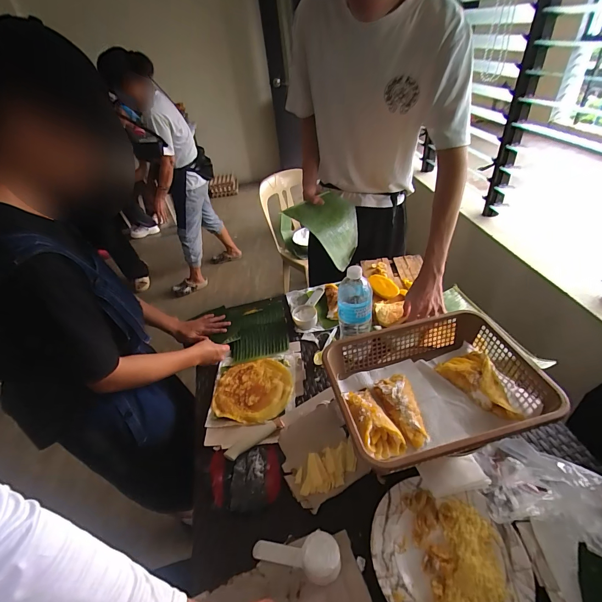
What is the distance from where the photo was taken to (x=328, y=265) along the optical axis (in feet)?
5.866

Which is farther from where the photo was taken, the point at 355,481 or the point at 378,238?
the point at 378,238

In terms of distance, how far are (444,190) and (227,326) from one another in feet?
2.223

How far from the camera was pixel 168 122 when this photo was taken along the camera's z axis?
193.9cm

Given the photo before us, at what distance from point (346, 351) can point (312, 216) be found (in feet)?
1.359

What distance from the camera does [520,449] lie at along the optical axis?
601 mm

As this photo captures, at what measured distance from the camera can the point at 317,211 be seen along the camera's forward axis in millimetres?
1004

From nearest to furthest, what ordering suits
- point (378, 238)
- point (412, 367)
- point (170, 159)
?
point (412, 367) < point (378, 238) < point (170, 159)

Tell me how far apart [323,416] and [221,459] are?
227 mm

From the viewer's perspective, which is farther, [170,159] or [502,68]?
[170,159]

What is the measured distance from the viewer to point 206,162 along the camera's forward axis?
2170 millimetres

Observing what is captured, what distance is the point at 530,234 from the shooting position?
1656mm

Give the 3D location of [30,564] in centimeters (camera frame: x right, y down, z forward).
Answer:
(-24.4, 23.8, 29.9)

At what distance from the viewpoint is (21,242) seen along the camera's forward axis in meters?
0.466

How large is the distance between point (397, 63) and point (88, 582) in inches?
39.45

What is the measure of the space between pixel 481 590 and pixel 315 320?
62.5 centimetres

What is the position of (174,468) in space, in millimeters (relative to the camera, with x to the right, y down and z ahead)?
(-284, 376, 743)

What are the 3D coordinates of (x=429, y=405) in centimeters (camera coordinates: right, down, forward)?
(24.3, 19.8, 62.8)

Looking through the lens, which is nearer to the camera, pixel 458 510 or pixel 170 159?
pixel 458 510

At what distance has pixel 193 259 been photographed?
94.47 inches

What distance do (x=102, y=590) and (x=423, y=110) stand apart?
1012 mm

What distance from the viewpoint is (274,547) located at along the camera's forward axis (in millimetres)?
551

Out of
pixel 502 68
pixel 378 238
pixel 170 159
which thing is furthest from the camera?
pixel 170 159
